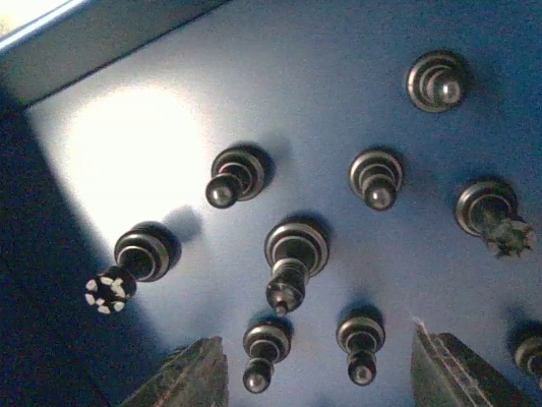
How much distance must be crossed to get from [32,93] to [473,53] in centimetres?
11.5

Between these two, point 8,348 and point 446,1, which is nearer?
point 446,1

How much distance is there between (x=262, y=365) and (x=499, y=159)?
3.57 inches

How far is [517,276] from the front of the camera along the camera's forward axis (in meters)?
0.126

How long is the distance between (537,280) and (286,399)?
0.094 meters

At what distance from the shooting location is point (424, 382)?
0.083 m

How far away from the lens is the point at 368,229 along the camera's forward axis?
12.9cm

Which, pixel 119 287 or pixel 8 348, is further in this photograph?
pixel 8 348

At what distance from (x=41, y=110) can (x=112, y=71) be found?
25mm

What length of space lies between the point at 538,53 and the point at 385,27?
4.0 centimetres

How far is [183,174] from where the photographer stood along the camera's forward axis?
0.438 feet

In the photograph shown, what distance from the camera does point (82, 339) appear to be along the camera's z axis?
0.524ft

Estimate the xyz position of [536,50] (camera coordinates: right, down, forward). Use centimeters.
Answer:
(6.8, -4.0, 10.5)

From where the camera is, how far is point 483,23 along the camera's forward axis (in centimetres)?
10.5

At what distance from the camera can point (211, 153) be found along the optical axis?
130mm

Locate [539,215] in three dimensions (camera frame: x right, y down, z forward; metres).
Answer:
(0.078, 0.003, 0.119)

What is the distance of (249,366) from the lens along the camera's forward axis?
5.12 inches

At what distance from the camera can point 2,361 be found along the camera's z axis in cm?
13.8

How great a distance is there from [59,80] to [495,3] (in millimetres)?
114

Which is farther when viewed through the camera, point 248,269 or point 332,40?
point 248,269

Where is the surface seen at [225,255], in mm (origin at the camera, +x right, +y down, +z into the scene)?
(-14, 17, 140)
